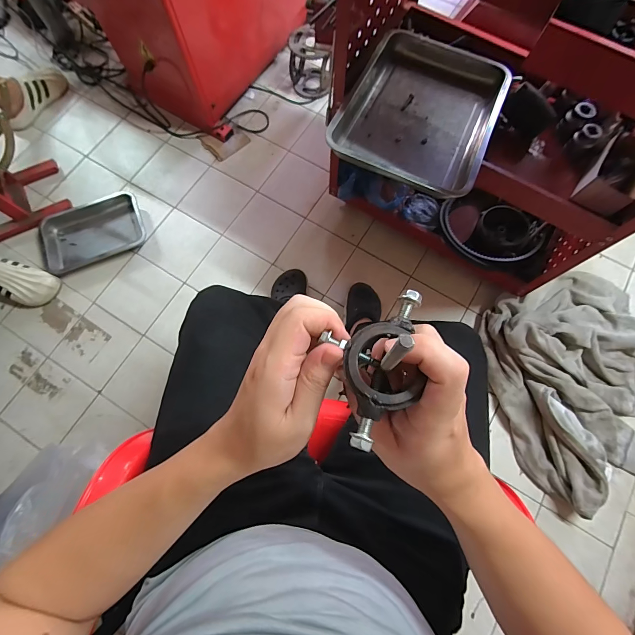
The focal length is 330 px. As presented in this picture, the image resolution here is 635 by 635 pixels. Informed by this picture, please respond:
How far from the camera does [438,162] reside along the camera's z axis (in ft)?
2.139

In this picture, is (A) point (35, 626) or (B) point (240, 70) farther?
(B) point (240, 70)

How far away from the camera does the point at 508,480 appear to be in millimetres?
901

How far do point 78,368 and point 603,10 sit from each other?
124.9 centimetres

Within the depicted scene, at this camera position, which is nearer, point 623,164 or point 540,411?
point 623,164

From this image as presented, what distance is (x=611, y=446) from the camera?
85.7 centimetres

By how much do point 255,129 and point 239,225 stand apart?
0.368 metres

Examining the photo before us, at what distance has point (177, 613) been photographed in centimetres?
27.3

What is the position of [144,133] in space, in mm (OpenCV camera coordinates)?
(-604, -642, 1142)

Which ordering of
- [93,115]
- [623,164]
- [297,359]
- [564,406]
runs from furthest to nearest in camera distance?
[93,115] → [564,406] → [623,164] → [297,359]

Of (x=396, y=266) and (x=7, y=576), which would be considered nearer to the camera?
(x=7, y=576)

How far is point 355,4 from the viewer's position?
0.590 m

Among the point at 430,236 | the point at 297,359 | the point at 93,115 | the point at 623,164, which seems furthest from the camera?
the point at 93,115

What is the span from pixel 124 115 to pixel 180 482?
1369 mm

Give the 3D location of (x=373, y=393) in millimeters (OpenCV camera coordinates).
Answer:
(31, 42, 180)

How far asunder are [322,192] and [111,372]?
2.796 ft

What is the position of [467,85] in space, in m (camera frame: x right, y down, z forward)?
(0.325, -0.504, 0.709)

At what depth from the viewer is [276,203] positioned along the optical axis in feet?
3.564

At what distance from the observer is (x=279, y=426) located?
198mm

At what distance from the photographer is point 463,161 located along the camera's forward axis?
2.124 feet

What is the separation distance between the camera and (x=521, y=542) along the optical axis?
0.792 ft

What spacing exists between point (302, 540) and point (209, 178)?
1.097 meters

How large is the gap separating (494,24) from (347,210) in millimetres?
762
